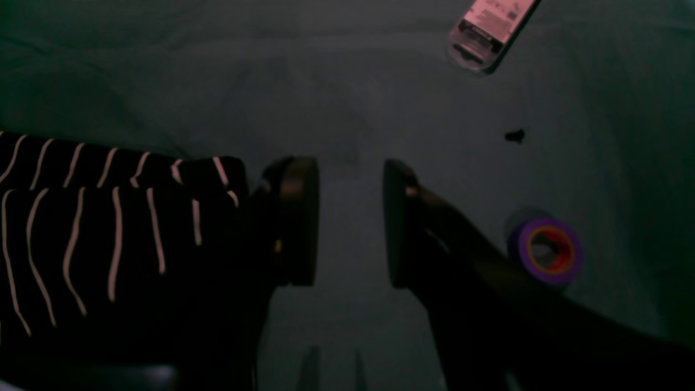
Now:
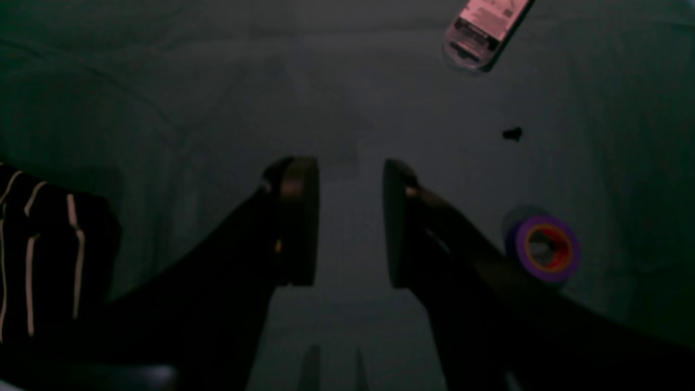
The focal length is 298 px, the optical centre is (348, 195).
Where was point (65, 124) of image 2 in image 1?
[68, 121]
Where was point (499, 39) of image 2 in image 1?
[503, 41]
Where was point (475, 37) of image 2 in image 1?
[479, 39]
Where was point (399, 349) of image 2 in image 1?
[400, 350]
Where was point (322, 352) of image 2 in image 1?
[323, 352]
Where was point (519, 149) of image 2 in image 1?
[522, 150]
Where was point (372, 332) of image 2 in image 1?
[373, 332]
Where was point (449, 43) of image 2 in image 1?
[453, 45]
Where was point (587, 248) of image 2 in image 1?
[590, 251]
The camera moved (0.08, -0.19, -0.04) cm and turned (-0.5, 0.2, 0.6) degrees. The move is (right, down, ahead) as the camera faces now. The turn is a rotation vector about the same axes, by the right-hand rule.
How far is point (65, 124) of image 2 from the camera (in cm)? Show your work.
Match in image 1: (68, 121)
Lens distortion: small
Without the rotation = (68, 121) rotated by (0.5, -0.2, -0.6) degrees = (65, 121)
Parallax in y = 121 - 124 = -3 px, too small to triangulate
Depth: about 23.3 cm
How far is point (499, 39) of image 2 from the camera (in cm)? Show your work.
Match in image 1: (503, 41)
Lens distortion: small
Without the rotation = (503, 41) rotated by (0.5, -0.2, -0.6) degrees = (501, 36)
Parallax in y = 36 - 39 = -3 px, too small to triangulate
Depth: about 27.1 cm
